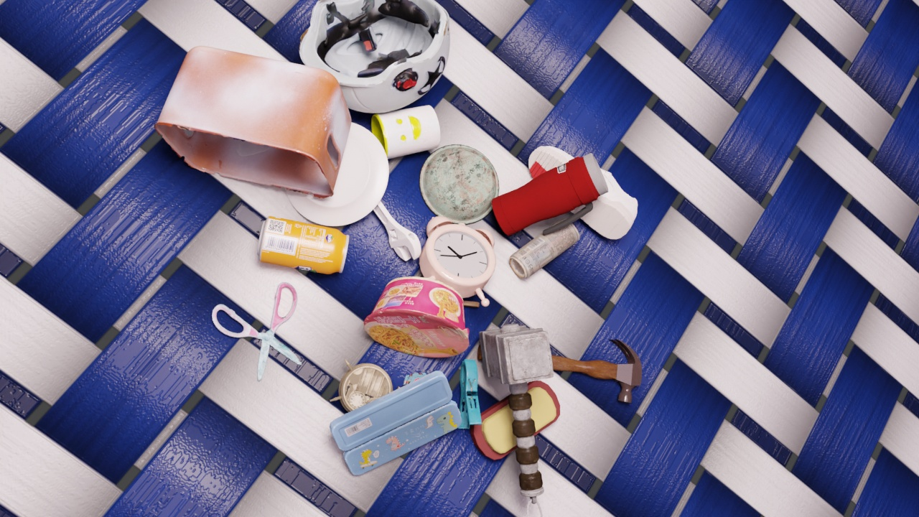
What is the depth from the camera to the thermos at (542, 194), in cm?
120.2
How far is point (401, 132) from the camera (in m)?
1.157
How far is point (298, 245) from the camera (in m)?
1.077
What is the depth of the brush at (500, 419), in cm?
118.2
